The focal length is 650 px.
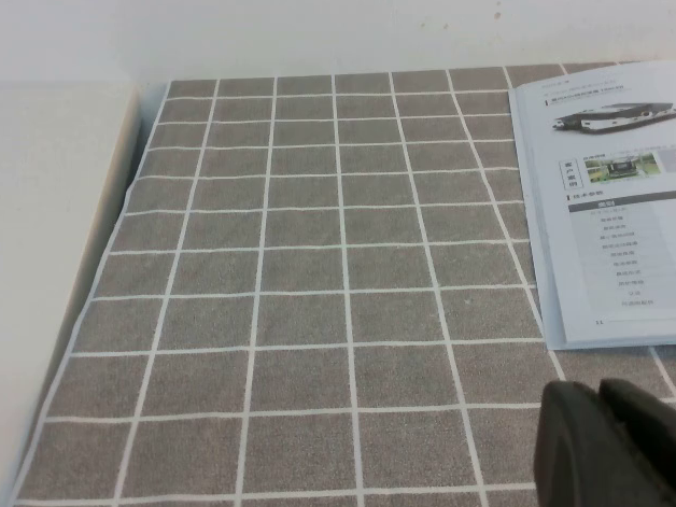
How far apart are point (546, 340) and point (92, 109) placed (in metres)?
0.41

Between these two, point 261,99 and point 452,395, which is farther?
point 261,99

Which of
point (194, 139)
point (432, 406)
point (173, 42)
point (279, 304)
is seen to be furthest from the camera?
point (173, 42)

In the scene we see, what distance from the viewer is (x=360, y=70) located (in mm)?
588

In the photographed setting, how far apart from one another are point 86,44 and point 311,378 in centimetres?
39.6

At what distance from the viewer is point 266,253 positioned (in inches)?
15.41

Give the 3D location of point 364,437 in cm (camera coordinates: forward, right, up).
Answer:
(28.8, 1.2, -8.2)

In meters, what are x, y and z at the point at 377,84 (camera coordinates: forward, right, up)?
(0.576, 0.035, 0.149)

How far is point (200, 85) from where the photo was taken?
22.67 inches

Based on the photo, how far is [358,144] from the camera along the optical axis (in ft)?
1.62

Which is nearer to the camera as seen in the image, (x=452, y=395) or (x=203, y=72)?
(x=452, y=395)

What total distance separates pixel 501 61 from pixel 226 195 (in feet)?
0.98

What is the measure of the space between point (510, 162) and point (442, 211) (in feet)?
0.27

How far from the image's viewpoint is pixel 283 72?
584 millimetres

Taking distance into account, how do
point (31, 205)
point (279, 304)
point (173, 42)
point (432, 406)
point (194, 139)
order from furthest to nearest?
point (173, 42)
point (194, 139)
point (31, 205)
point (279, 304)
point (432, 406)

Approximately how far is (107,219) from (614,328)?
31.6 centimetres

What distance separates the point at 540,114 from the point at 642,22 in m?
0.15

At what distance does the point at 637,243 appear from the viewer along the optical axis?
1.219 feet

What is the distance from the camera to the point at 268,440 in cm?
28.7

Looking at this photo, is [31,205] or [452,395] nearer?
[452,395]

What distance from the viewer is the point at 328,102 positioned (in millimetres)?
550

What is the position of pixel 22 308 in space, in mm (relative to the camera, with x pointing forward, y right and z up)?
(356, -172, -30)

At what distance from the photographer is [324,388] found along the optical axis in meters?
0.31
